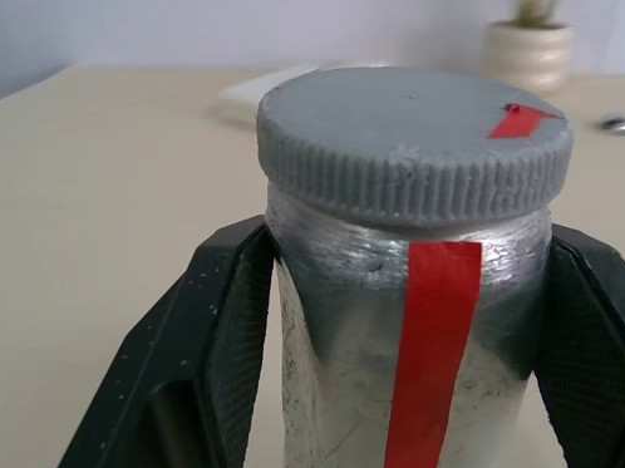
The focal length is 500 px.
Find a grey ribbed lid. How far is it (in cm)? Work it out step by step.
Position in the image: (390, 146)
Edges: (259, 146), (570, 146)
Apparent size = 570 - 259 = 311 px
Physical size ~ 4.4 cm
Distance from the camera = focal length * physical size / apparent size = 500 * 4.4 / 311 = 7.1 cm
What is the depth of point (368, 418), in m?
0.074
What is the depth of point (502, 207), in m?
0.064
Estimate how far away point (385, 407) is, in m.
0.072
